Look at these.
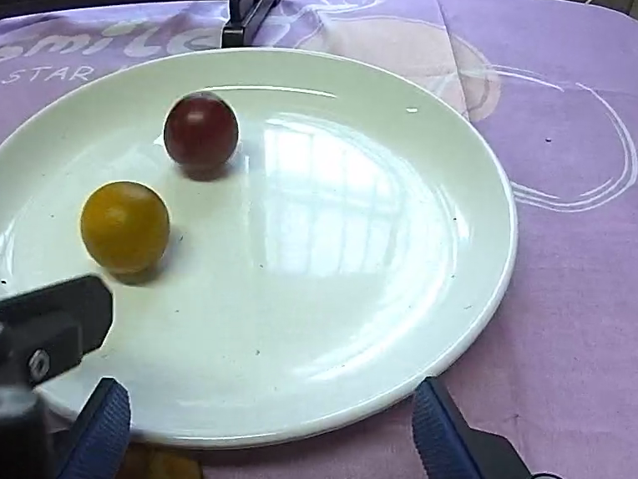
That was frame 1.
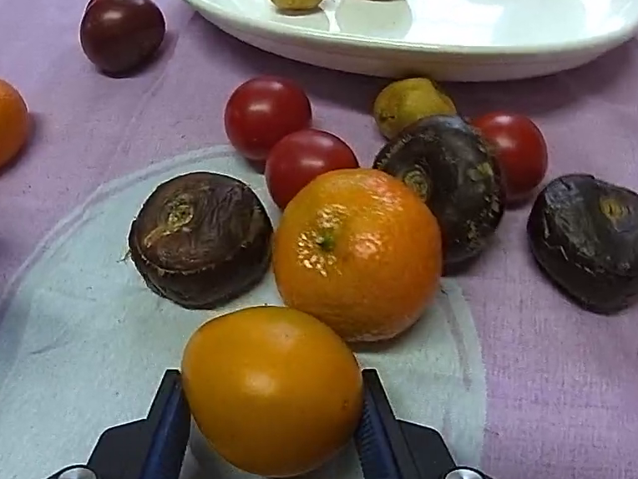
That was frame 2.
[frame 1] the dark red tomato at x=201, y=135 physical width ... 3.8 cm.
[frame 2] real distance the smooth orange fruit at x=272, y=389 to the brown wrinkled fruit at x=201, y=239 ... 5.7 cm.
